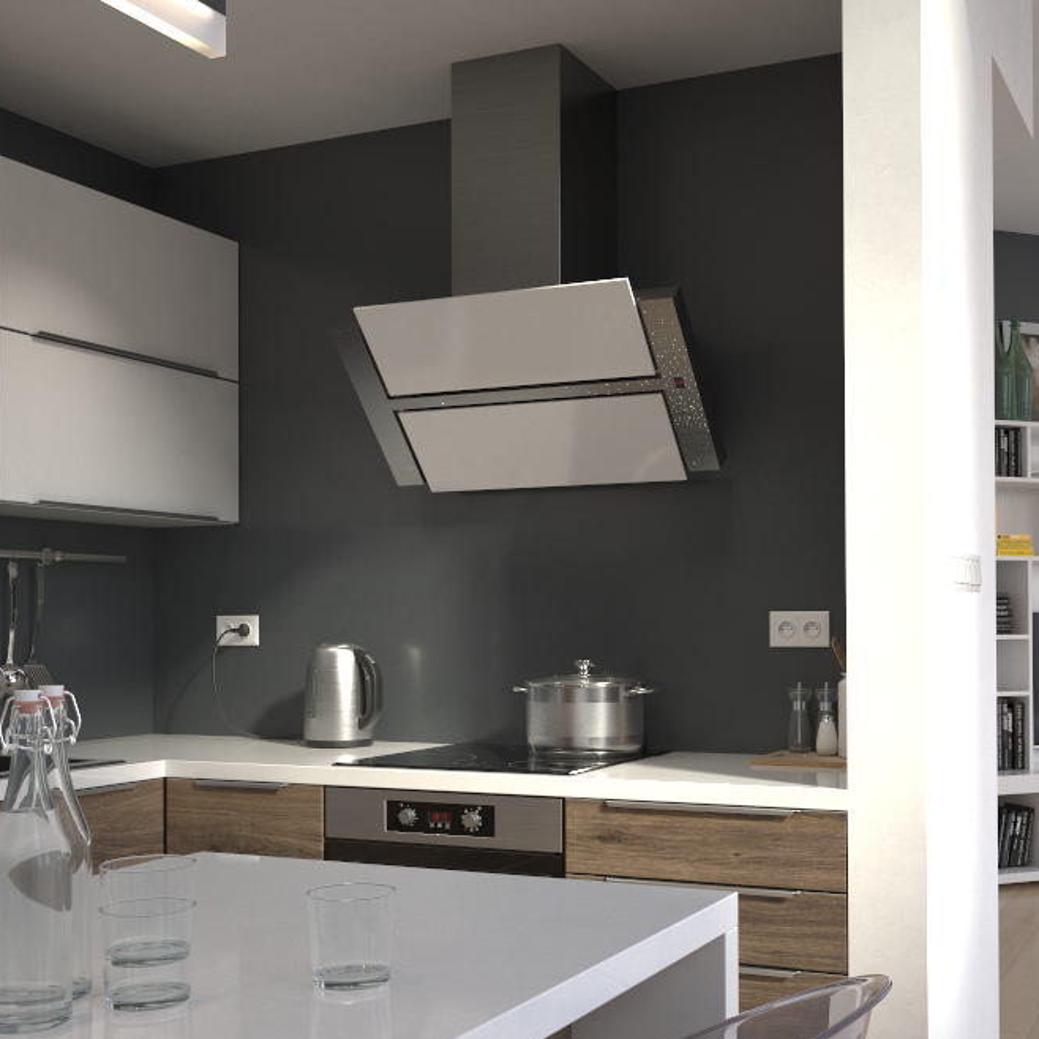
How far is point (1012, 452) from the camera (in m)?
6.35
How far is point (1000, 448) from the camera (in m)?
6.33
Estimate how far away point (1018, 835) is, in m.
6.24
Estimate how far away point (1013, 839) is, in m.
6.22
